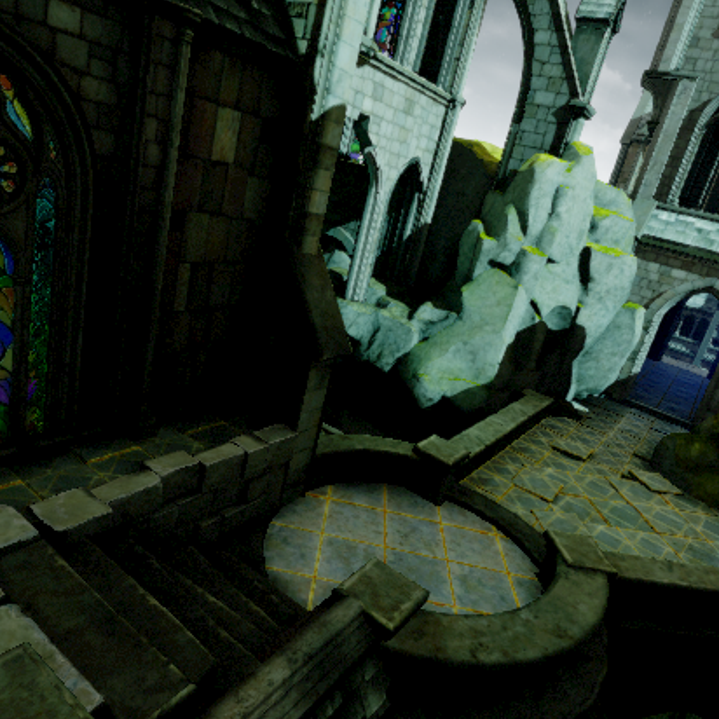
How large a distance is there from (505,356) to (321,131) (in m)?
10.4

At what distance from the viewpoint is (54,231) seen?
6.83m

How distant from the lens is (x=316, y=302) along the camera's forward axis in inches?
368

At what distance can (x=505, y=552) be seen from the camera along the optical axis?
1052cm

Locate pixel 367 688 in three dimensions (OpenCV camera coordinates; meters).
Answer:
(0.11, 3.86, 6.51)

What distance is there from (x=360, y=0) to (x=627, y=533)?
11464mm

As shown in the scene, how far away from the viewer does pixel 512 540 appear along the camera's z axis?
35.9ft

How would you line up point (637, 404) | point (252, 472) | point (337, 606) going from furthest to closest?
point (637, 404) → point (252, 472) → point (337, 606)

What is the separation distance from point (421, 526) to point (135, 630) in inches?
252

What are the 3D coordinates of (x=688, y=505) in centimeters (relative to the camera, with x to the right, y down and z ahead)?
(846, 373, 1401)

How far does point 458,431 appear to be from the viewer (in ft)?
64.1

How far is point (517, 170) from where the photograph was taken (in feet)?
58.0

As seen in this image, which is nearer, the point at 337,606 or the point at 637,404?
the point at 337,606

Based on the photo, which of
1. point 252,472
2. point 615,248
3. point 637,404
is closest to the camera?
point 252,472

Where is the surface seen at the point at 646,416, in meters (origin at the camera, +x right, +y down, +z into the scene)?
(11.00, 2.16, 20.93)

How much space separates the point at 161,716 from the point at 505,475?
33.7ft

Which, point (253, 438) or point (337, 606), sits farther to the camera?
point (253, 438)

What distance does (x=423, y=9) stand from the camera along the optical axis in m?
17.2

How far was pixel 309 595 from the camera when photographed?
27.4ft

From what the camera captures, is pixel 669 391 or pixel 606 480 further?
pixel 669 391

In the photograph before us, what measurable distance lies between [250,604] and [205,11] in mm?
7570

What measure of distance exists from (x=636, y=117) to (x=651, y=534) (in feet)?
135

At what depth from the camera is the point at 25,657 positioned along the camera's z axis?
3.81m
